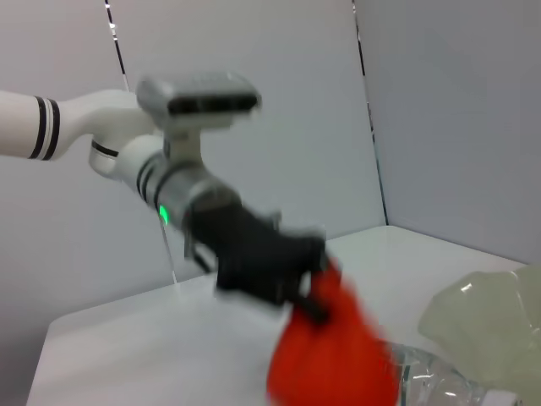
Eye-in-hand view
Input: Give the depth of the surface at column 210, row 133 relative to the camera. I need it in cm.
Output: approximately 83.2 cm
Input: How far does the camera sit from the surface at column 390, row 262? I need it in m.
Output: approximately 0.752 m
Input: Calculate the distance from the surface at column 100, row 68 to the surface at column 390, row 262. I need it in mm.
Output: approximately 516 mm
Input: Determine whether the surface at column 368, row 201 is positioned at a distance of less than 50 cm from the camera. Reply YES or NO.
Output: NO
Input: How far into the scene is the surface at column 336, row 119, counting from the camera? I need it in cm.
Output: approximately 89.9 cm
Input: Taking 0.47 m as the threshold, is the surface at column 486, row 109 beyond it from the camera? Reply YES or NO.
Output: YES
